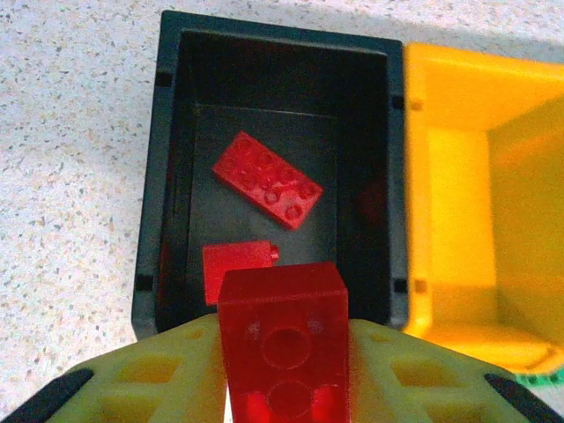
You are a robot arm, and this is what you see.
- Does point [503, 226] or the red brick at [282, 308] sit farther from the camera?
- point [503, 226]
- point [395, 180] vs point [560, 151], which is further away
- point [560, 151]
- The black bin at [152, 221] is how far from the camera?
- roughly 0.145 m
